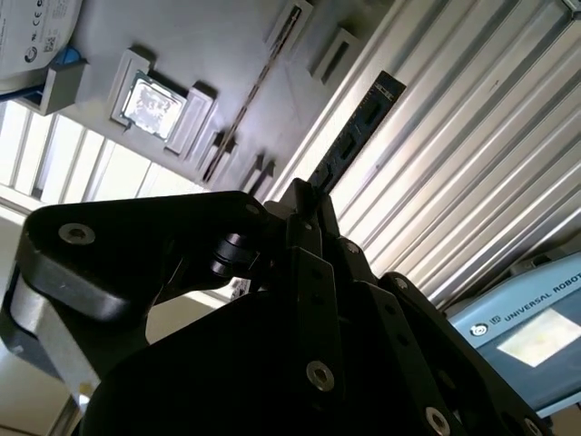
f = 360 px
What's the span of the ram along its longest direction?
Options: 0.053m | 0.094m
0.053m

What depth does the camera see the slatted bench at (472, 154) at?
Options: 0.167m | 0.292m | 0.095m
0.292m

